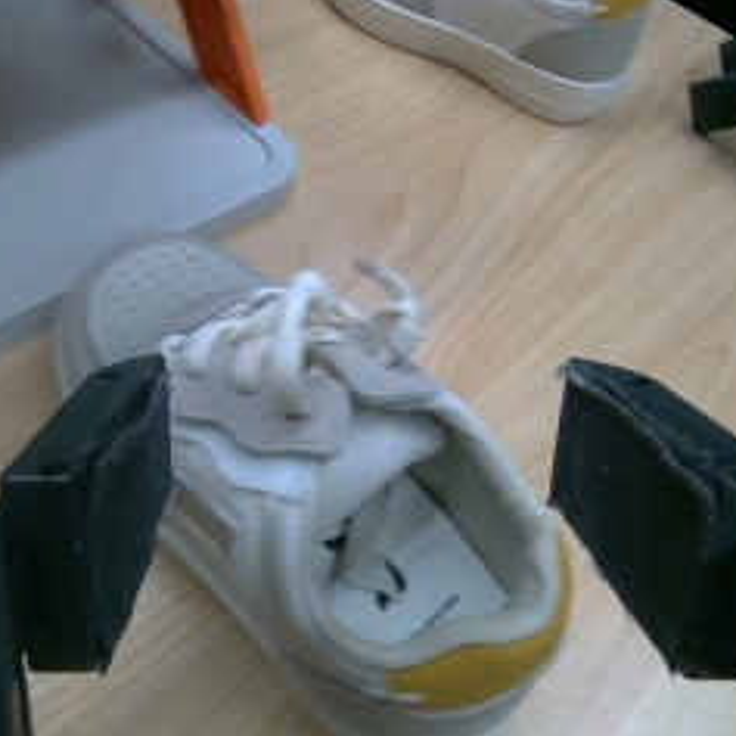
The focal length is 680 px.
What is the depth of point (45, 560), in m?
0.07
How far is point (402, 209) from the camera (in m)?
0.27
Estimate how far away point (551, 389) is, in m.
0.23
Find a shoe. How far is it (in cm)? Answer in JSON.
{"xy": [308, 538], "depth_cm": 13.0}
